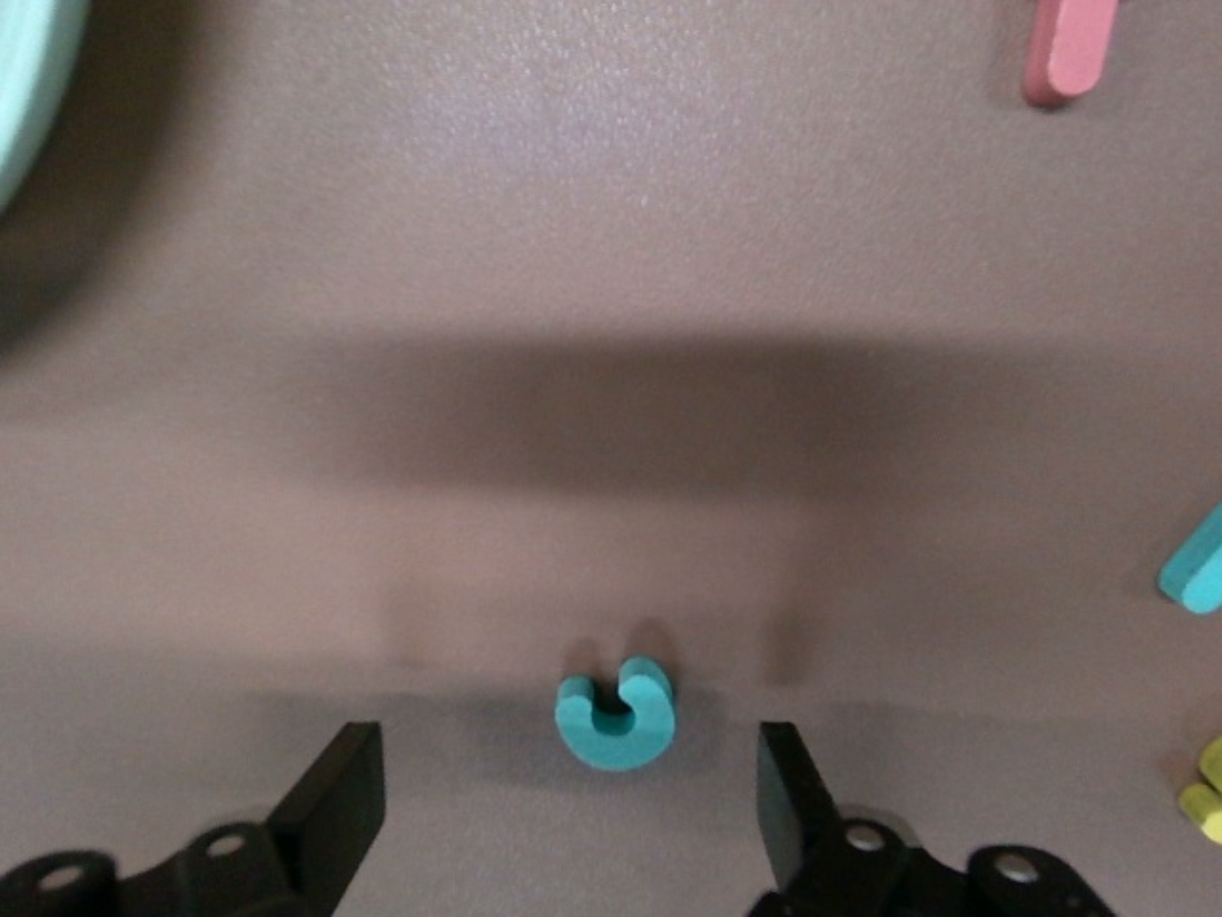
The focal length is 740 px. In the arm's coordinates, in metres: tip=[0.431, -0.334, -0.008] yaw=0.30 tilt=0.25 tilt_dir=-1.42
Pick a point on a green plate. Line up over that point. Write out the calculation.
Green plate: pixel (35, 62)
Spot straight below the gripper: (570, 746)
Gap right in the image ≈ -0.065 m
Gap up in the image ≈ 0.133 m
Image right, in the arm's axes = (cos(yaw), sin(yaw)) = (cos(0.30), sin(0.30)) = (0.955, 0.296)
Image up, in the arm's axes = (-sin(yaw), cos(yaw)) = (-0.296, 0.955)
Move = gap right × image right + gap up × image up = -0.065 × (0.955, 0.296) + 0.133 × (-0.296, 0.955) = (-0.101, 0.108) m
New position = tip + move = (0.431, -0.334) + (-0.101, 0.108) = (0.330, -0.226) m
Length of the move = √((-0.101)² + 0.108²) = 0.148 m
Already lined up (within 0.02 m)? 0.148 ≥ 0.02, so no
